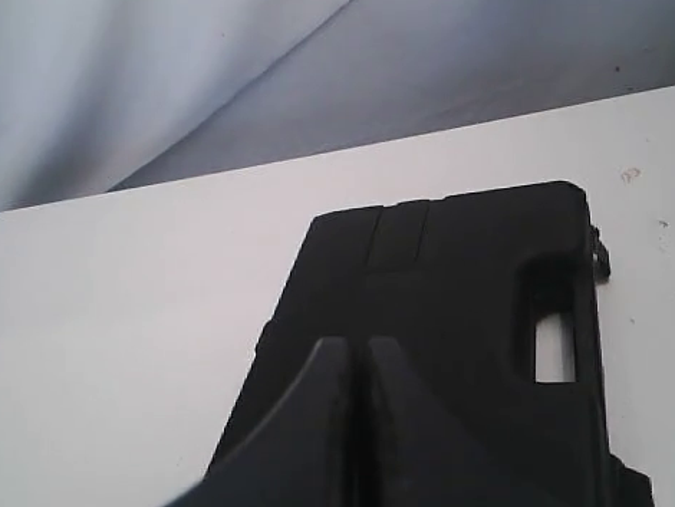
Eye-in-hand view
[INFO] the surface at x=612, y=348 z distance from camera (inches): 17.7
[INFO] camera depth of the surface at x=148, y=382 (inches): 22.1
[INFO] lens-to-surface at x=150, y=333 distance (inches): 24.0
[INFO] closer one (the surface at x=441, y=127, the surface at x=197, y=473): surface at x=197, y=473
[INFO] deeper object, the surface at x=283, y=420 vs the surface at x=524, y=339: surface at x=524, y=339
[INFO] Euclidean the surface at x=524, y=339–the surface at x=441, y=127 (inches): 24.8
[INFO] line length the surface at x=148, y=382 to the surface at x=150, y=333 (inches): 2.3
